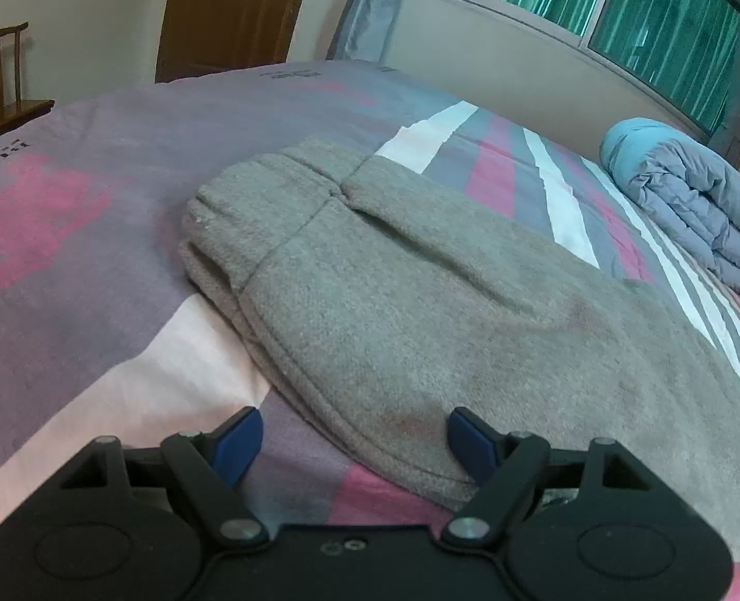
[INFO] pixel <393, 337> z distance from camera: 157 mm.
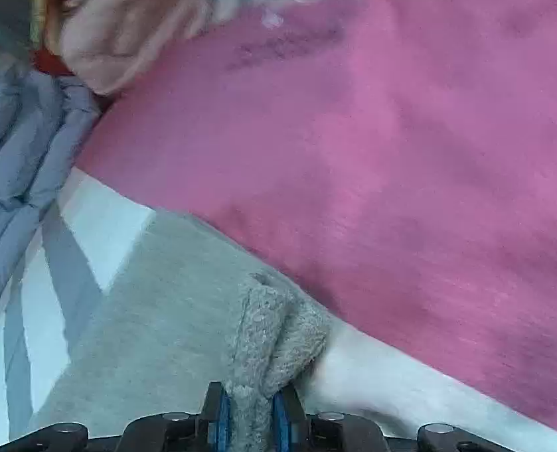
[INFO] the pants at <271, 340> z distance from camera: 132 mm.
